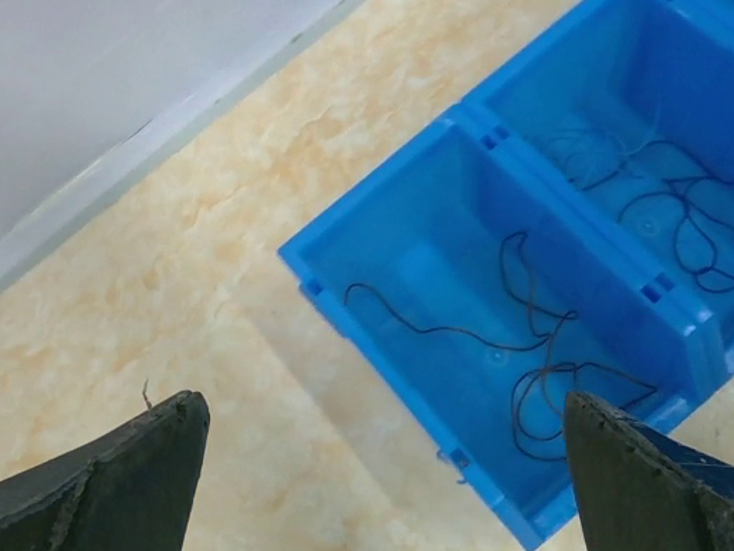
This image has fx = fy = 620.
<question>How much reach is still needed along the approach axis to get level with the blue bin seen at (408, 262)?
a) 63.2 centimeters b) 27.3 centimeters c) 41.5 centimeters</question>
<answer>b</answer>
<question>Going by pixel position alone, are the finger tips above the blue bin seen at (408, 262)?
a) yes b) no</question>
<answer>b</answer>
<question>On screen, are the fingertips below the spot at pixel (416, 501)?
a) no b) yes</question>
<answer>a</answer>
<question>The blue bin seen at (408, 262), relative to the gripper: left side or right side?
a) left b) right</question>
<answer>b</answer>
